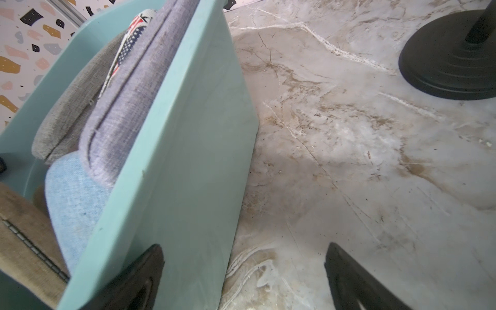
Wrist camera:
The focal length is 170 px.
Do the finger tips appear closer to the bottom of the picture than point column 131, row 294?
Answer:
no
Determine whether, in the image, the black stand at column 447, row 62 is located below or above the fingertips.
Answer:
above
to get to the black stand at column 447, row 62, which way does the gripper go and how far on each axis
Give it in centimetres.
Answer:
22.5 cm to the right, 8.6 cm up, 15.5 cm forward
